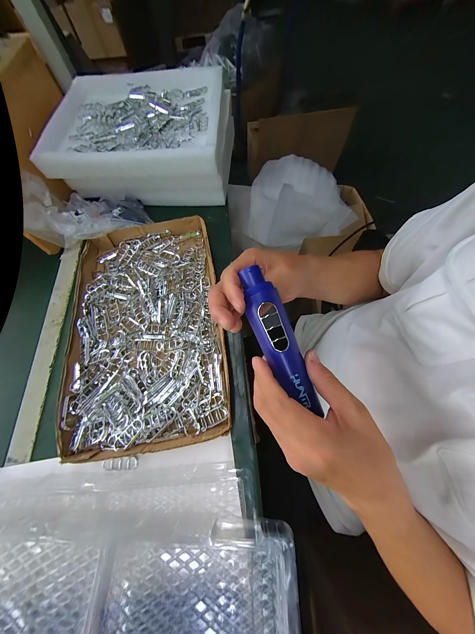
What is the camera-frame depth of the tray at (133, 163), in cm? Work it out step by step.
Edges: (32, 151), (232, 151)
Actual size across the line of sight ≈ 48.0 cm
Apparent size = 232 − 32 = 200 px
Focal length ≈ 210 px
Depth = focal length × actual size / apparent size = 210 × 48.0 / 200 = 50.4 cm
